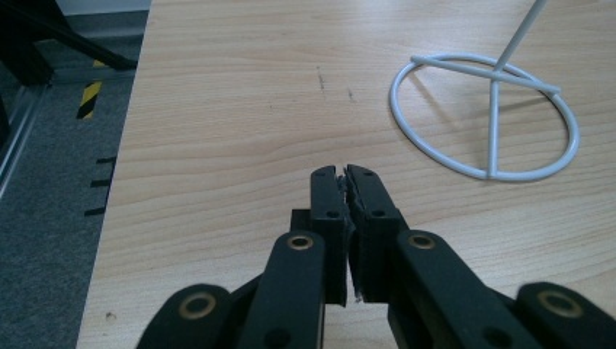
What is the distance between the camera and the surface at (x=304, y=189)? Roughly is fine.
8in
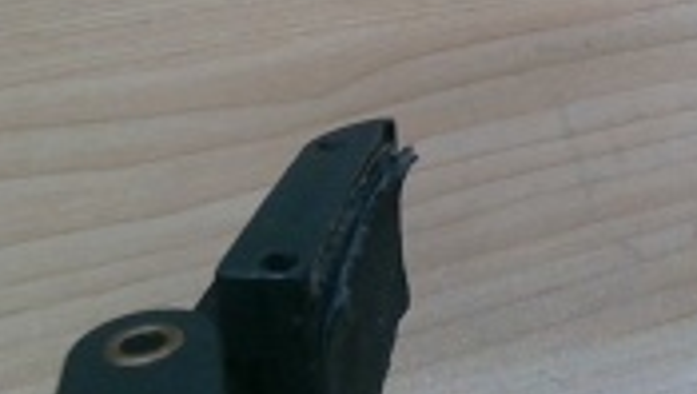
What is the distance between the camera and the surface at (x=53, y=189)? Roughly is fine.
8in
